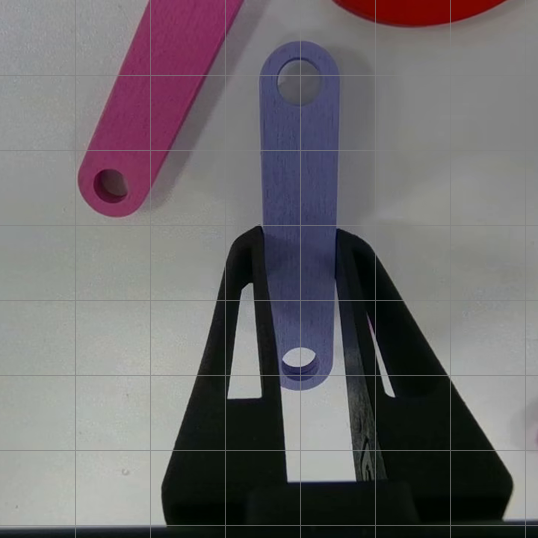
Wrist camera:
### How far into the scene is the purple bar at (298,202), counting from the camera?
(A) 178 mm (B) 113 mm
B

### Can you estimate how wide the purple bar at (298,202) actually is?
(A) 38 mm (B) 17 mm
B

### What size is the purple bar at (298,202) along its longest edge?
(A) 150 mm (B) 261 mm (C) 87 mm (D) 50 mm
C

